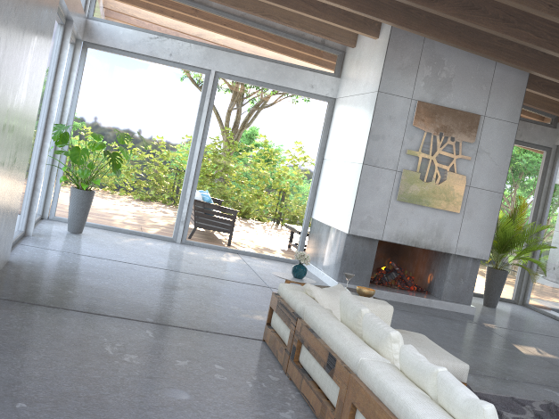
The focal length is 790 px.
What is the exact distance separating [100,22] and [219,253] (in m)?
3.83

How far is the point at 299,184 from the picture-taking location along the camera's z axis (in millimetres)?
12435

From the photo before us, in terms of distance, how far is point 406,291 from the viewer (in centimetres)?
1096

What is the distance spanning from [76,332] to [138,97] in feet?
22.1

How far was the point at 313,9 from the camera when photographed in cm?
1053

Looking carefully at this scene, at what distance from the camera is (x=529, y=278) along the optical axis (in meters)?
13.2

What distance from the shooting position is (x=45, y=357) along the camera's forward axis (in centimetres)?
493

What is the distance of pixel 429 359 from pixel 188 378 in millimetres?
1889

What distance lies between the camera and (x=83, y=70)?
11.6 meters

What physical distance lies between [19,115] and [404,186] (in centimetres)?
550

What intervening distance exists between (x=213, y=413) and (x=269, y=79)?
8239 mm

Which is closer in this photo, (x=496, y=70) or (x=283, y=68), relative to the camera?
(x=496, y=70)

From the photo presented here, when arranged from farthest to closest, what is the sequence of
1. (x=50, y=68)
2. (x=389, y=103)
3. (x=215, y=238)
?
(x=215, y=238), (x=389, y=103), (x=50, y=68)

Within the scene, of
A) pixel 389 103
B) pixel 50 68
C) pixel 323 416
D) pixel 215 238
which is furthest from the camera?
pixel 215 238

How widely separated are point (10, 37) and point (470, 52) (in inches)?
250

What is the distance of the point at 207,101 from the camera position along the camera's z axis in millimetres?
11979

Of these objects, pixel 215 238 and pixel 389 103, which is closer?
pixel 389 103

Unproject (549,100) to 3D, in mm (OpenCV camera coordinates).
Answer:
(4283, -1732, 12493)

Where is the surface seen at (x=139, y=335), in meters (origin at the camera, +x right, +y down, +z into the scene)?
(-1.05, 0.95, 5.95)

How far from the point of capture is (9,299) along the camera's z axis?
6.25 m

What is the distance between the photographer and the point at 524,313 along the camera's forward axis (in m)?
12.2

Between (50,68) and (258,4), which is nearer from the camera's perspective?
(50,68)

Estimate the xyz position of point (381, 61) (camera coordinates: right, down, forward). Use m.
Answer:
(1.34, -1.96, 10.43)
